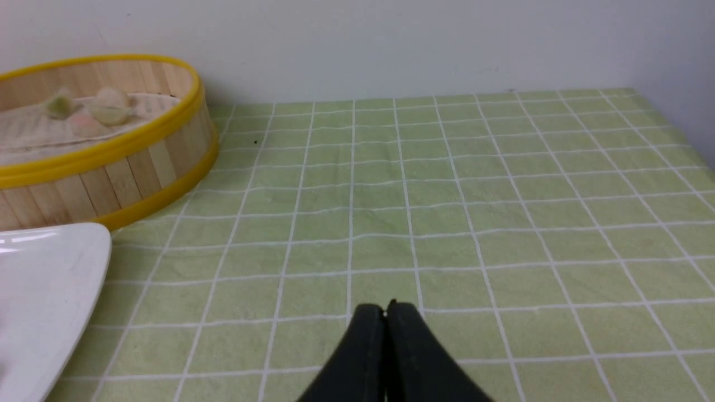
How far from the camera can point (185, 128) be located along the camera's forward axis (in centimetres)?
43.3

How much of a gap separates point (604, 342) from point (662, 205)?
160 mm

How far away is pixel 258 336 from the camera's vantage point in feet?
1.012

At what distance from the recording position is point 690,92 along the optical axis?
59.3 cm

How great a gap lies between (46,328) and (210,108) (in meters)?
0.351

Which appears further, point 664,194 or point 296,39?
point 296,39

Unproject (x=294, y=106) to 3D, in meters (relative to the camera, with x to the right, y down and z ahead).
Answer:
(-0.086, -0.121, 0.591)

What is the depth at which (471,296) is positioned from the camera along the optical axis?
1.060ft

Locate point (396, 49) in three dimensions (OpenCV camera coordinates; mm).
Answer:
(31, -179, 567)

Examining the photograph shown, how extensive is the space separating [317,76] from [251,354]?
1.236ft

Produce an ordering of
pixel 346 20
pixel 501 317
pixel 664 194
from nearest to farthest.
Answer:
pixel 501 317 < pixel 664 194 < pixel 346 20

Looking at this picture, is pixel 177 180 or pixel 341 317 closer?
pixel 341 317

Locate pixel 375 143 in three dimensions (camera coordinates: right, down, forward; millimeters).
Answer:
(7, -66, 503)

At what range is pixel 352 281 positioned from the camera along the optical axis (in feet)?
1.122

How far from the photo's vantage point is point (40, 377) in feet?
0.856

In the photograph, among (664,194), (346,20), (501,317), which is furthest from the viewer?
(346,20)

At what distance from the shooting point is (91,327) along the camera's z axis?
1.069ft

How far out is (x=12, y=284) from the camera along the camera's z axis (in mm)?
351

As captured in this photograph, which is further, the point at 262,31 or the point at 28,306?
the point at 262,31

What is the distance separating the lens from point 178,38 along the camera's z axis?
0.562 m

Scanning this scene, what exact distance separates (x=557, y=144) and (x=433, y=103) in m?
0.153

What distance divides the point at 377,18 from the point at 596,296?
0.370 meters

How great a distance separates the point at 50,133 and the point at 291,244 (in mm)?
292
